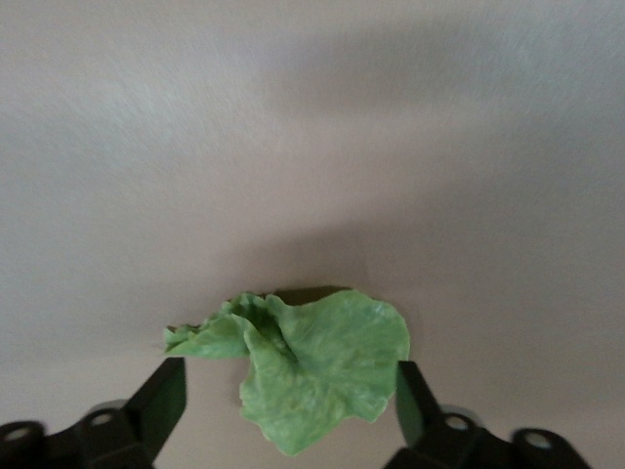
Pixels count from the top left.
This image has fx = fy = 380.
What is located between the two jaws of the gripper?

A green leaf

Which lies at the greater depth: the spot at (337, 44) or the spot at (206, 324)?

The spot at (206, 324)

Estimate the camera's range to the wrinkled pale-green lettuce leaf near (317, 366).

Around 23.2 cm

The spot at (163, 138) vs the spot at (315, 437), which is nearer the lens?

The spot at (163, 138)

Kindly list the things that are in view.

A green leaf, two black gripper jaws and a plain greyish surface are in view.

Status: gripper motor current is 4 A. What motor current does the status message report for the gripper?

4 A

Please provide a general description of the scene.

A wrinkled green leaf, resembling lettuce, rests on a plain, smooth greyish surface. The two dark jaws of a gripper are visible at the lower edge of the image, one on each side of the leaf. Soft shadows and faint reflections appear across the surface.

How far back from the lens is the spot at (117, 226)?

Around 20.5 cm

